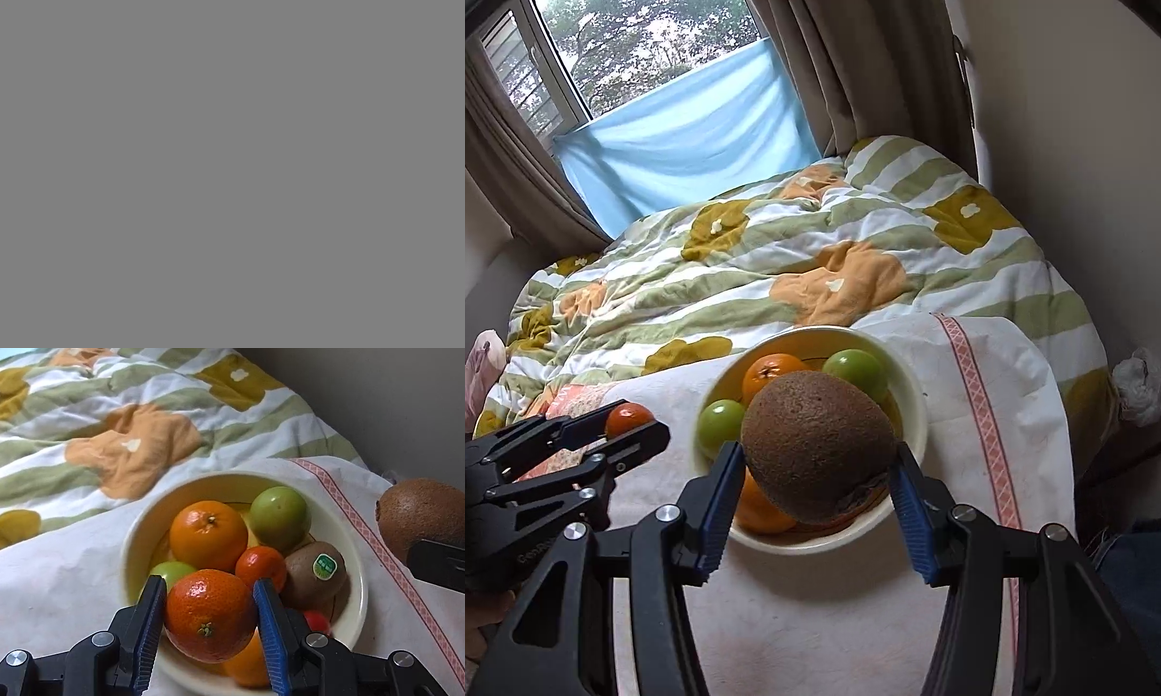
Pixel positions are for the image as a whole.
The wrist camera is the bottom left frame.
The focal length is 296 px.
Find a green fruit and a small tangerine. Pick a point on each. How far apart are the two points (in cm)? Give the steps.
Green fruit: pixel (280, 512), depth ≈ 22.7 cm
Small tangerine: pixel (261, 567), depth ≈ 19.7 cm
Difference across the image ≈ 4.2 cm
Depth difference = 22.7 - 19.7 = 3.0 cm
Distance = √(difference across the image² + depth difference²) = √(4.2² + 3.0²) = 5.2 cm
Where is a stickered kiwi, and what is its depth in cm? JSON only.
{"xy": [316, 573], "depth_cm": 20.8}
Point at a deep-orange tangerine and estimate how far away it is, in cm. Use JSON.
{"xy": [210, 616], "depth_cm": 9.6}
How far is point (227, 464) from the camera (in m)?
0.57
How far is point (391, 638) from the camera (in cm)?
21.9
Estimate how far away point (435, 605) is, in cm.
23.7
